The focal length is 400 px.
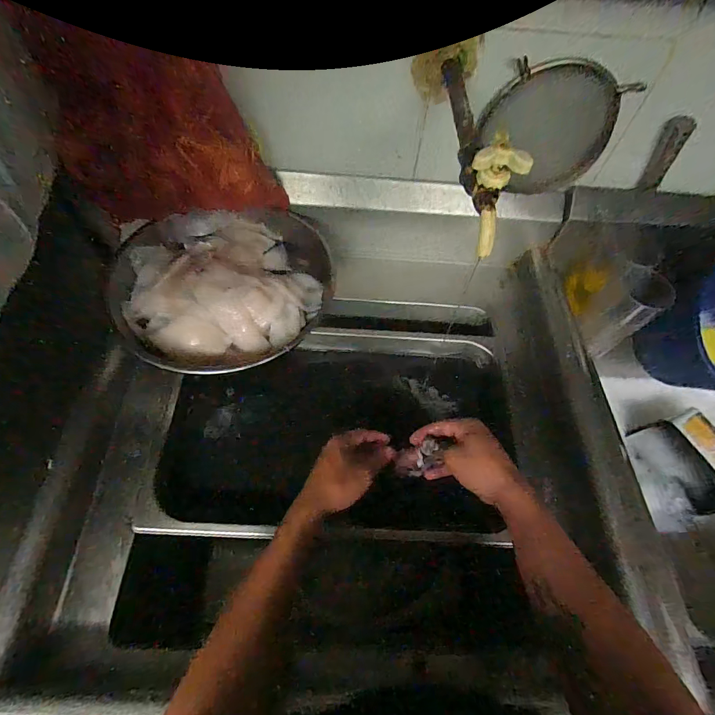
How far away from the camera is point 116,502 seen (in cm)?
50.5

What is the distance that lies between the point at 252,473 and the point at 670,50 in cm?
81.2

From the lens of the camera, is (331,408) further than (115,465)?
Yes

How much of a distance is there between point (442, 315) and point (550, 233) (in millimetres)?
233

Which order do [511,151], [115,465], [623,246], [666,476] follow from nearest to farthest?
1. [511,151]
2. [115,465]
3. [623,246]
4. [666,476]

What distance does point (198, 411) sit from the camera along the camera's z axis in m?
0.594

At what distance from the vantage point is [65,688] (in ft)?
1.424

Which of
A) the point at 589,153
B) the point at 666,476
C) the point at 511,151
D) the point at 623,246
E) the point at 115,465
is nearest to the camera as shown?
the point at 511,151

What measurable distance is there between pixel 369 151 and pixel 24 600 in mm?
722

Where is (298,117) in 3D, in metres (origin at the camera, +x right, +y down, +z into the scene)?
(-0.088, -0.357, 0.598)

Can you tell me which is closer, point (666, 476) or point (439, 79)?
point (439, 79)

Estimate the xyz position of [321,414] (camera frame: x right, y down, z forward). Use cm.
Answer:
(-6.1, 9.6, 67.7)

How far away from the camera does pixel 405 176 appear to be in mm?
647

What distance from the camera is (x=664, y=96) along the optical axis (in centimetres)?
55.3

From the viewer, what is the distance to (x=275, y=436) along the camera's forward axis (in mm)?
650

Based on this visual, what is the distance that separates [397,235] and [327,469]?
44.3 cm

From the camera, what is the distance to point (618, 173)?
0.639m

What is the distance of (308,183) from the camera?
2.138 feet

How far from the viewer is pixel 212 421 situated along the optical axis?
23.81 inches

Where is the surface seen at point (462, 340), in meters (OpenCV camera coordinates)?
(0.179, -0.029, 0.688)

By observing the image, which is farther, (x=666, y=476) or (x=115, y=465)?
(x=666, y=476)

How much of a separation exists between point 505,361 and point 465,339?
78 mm

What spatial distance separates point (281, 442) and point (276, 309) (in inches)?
8.63
